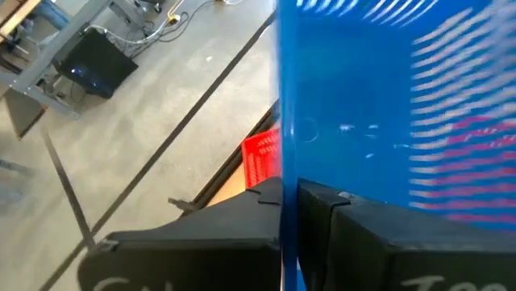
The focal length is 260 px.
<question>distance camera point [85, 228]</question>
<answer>1.8 m</answer>
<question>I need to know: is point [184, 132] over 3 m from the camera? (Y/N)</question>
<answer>N</answer>
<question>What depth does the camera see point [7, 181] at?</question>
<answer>2.5 m</answer>
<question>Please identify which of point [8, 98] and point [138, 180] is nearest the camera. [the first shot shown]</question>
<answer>point [138, 180]</answer>
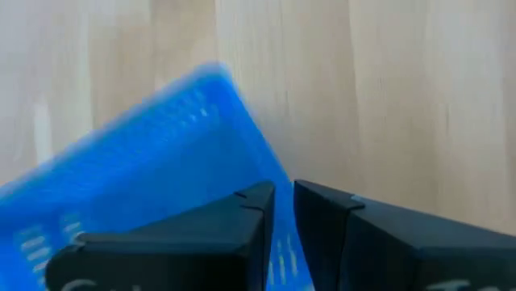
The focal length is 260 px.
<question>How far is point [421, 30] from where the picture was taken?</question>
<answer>0.2 m</answer>
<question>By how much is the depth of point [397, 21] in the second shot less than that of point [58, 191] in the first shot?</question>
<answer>1.9 m</answer>
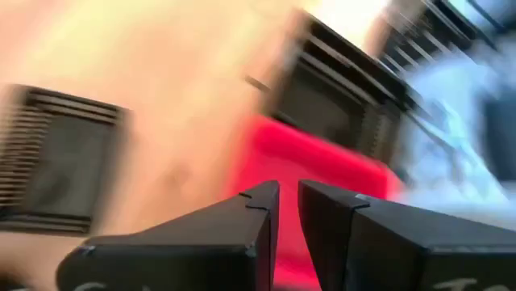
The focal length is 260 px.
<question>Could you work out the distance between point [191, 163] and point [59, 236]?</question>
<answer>0.2 m</answer>
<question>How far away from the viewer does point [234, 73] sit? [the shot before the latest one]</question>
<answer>0.2 m</answer>
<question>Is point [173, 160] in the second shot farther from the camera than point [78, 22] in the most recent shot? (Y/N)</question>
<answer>N</answer>
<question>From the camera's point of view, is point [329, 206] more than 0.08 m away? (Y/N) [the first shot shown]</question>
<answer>N</answer>
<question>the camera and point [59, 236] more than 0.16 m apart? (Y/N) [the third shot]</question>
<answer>Y</answer>
